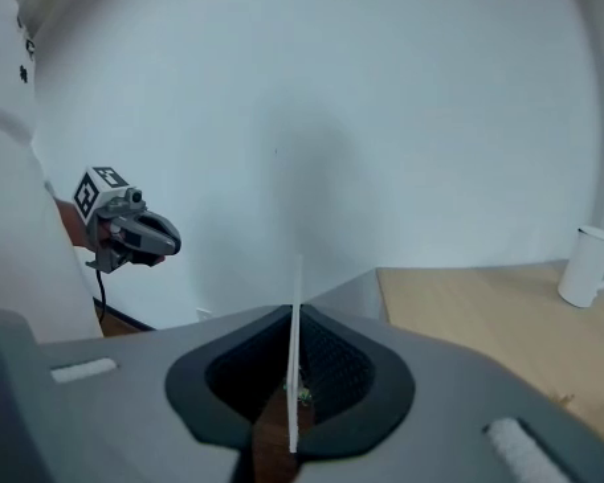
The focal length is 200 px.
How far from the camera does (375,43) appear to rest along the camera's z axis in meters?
0.396

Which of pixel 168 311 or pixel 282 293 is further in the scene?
pixel 168 311

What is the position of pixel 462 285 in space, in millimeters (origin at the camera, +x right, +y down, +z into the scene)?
(519, 158, 559)

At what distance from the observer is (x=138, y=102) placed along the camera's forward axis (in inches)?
23.18

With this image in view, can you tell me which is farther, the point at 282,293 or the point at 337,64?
the point at 282,293

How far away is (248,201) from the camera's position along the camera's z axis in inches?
26.63

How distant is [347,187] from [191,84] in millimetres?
682

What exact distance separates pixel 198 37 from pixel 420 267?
3.843 feet

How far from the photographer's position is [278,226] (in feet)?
2.270

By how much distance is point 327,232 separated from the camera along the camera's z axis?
2.180 ft

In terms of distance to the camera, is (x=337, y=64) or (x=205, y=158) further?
(x=205, y=158)

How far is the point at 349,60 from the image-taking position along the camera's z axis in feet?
1.426

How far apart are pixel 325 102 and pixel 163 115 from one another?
642 millimetres

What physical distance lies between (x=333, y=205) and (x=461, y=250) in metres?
0.479

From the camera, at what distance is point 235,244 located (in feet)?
2.477

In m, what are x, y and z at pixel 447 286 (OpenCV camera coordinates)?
(0.460, 0.156, 0.568)

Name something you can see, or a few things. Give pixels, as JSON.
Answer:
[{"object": "card", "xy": [296, 336]}]

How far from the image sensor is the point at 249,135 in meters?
0.583
